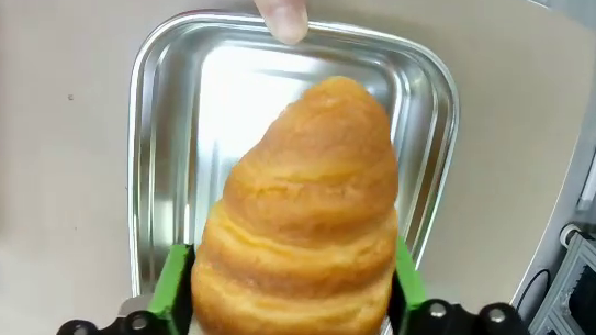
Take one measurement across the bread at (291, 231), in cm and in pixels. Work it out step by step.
Real size ~ 5.4 cm
Endpoints: (209, 217), (394, 250)
Apparent size = sqrt((394 - 209)**2 + (250 - 217)**2) = 188 px
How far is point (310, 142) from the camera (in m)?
0.097
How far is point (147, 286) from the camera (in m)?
0.184
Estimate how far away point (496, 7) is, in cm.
17.5
